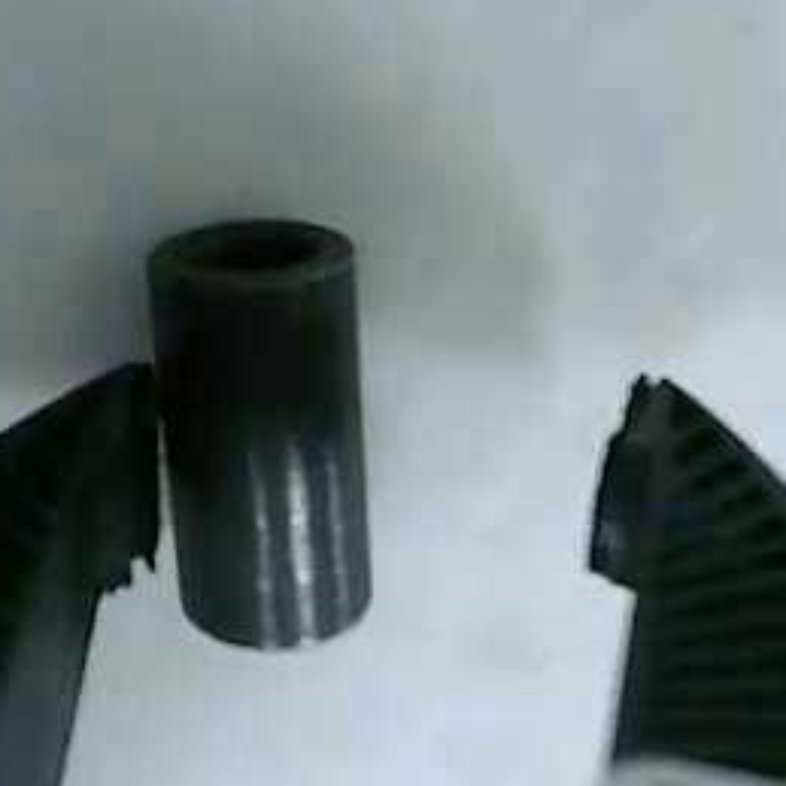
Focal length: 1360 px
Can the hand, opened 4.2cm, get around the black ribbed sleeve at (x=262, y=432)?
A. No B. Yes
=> B
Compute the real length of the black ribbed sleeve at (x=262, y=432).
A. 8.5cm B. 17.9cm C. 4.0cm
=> C
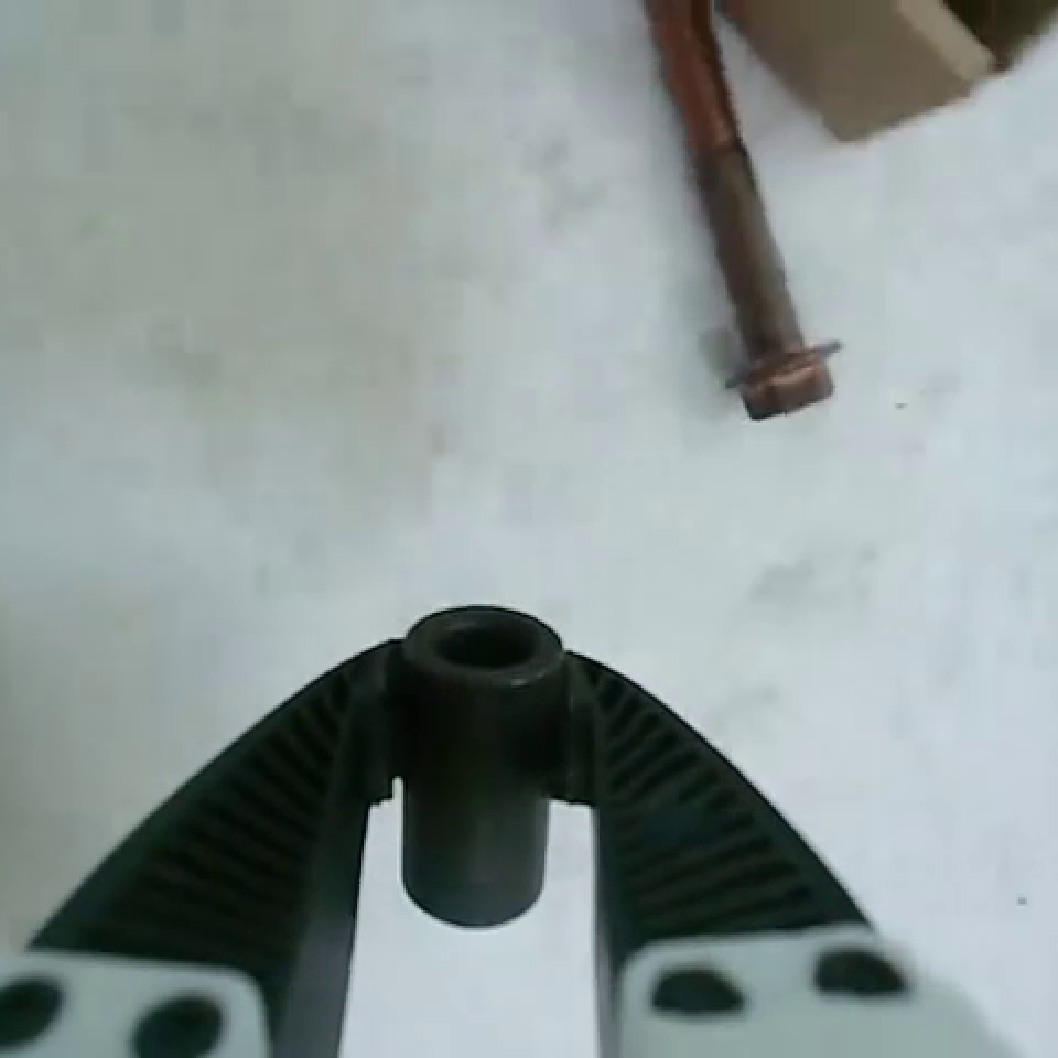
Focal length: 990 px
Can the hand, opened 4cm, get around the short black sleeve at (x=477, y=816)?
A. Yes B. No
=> A
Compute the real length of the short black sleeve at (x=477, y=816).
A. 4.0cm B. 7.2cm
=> A
